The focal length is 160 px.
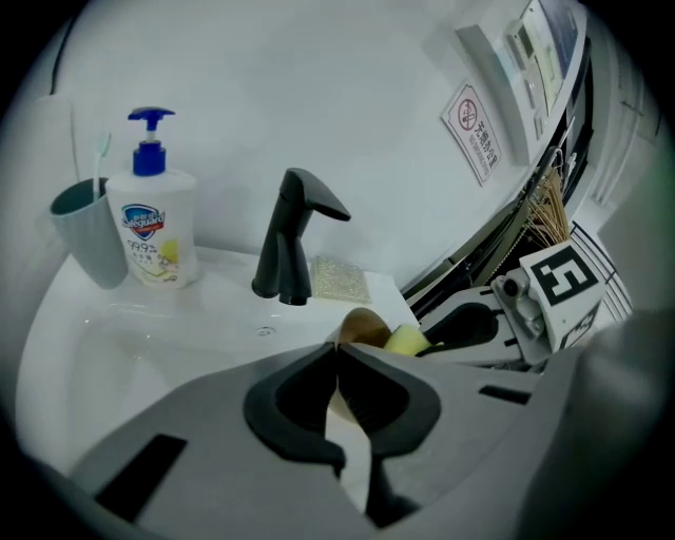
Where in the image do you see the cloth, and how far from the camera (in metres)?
(406, 342), 0.139 metres

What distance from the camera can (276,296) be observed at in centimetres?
24.2

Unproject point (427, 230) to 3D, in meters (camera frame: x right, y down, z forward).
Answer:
(0.247, -0.101, 0.386)

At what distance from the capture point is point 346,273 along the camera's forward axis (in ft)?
1.101

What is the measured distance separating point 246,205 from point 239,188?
2.9cm

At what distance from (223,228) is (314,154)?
190 mm

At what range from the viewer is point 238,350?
17.0cm

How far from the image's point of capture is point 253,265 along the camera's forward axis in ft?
0.832

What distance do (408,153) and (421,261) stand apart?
1.100 feet

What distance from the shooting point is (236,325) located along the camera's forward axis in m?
0.185

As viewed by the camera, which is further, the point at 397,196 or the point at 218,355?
the point at 397,196

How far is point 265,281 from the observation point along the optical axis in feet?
0.688

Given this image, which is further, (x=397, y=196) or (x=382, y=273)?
(x=382, y=273)

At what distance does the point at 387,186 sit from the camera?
0.904 feet

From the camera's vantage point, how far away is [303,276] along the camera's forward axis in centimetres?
12.8

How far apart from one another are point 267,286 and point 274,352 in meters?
0.093

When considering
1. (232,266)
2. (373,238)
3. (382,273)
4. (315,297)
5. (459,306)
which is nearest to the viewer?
(459,306)

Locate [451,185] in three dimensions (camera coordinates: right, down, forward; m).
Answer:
(0.276, -0.197, 0.303)
